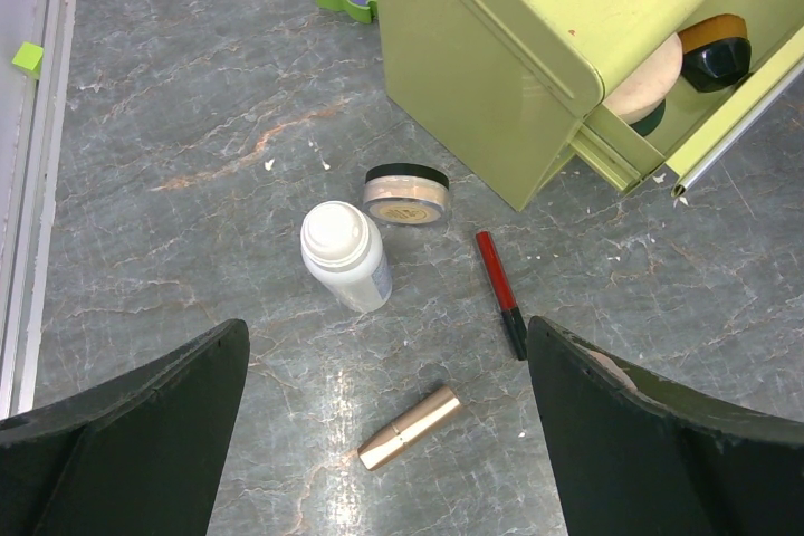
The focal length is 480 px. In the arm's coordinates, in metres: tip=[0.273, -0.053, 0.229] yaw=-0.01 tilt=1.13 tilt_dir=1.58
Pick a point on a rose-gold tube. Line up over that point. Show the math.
Rose-gold tube: pixel (438, 407)
Spot straight below the gripper: (404, 366)
Offset right in the image: about 0.023 m
Offset up in the image: about -0.029 m
Image right, in the arm's axes = (cos(yaw), sin(yaw)) = (cos(-0.01), sin(-0.01)) = (1.000, -0.010)
Image up, in the arm's axes = (-sin(yaw), cos(yaw)) = (0.010, 1.000)
Move = offset right * image right + offset up * image up = 0.023 * (1.000, -0.010) + (-0.029) * (0.010, 1.000) = (0.023, -0.029) m
Target = tip + move = (0.273, -0.053) + (0.023, -0.029) = (0.296, -0.082) m
Distance to move = sqrt(0.023^2 + (-0.029)^2) = 0.037 m
Lined up before the move (within 0.02 m)? 0.037 >= 0.02, so no
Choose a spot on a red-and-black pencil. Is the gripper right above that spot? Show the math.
Red-and-black pencil: pixel (514, 323)
Spot straight below the gripper: (404, 366)
Offset right in the image: about 0.081 m
Offset up in the image: about 0.030 m
Image right, in the arm's axes = (cos(yaw), sin(yaw)) = (cos(-0.01), sin(-0.01)) = (1.000, -0.010)
Image up, in the arm's axes = (-sin(yaw), cos(yaw)) = (0.010, 1.000)
Move = offset right * image right + offset up * image up = 0.081 * (1.000, -0.010) + 0.030 * (0.010, 1.000) = (0.081, 0.029) m
Target = tip + move = (0.273, -0.053) + (0.081, 0.029) = (0.354, -0.024) m
Distance to move = sqrt(0.081^2 + 0.029^2) = 0.086 m
Lined up (within 0.02 m)? 0.086 >= 0.02, so no
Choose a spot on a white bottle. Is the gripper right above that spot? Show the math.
White bottle: pixel (343, 246)
Spot straight below the gripper: (404, 366)
Offset right in the image: about -0.024 m
Offset up in the image: about 0.049 m
Image right, in the arm's axes = (cos(yaw), sin(yaw)) = (cos(-0.01), sin(-0.01)) = (1.000, -0.010)
Image up, in the arm's axes = (-sin(yaw), cos(yaw)) = (0.010, 1.000)
Move = offset right * image right + offset up * image up = -0.024 * (1.000, -0.010) + 0.049 * (0.010, 1.000) = (-0.024, 0.049) m
Target = tip + move = (0.273, -0.053) + (-0.024, 0.049) = (0.249, -0.004) m
Distance to move = sqrt((-0.024)^2 + 0.049^2) = 0.055 m
Lined up (within 0.02 m)? 0.055 >= 0.02, so no
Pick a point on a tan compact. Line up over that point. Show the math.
Tan compact: pixel (405, 187)
Spot straight below the gripper: (404, 366)
Offset right in the image: about 0.005 m
Offset up in the image: about 0.115 m
Image right, in the arm's axes = (cos(yaw), sin(yaw)) = (cos(-0.01), sin(-0.01)) = (1.000, -0.010)
Image up, in the arm's axes = (-sin(yaw), cos(yaw)) = (0.010, 1.000)
Move = offset right * image right + offset up * image up = 0.005 * (1.000, -0.010) + 0.115 * (0.010, 1.000) = (0.006, 0.115) m
Target = tip + move = (0.273, -0.053) + (0.006, 0.115) = (0.279, 0.062) m
Distance to move = sqrt(0.006^2 + 0.115^2) = 0.115 m
Lined up before the move (within 0.02 m)? 0.115 >= 0.02, so no
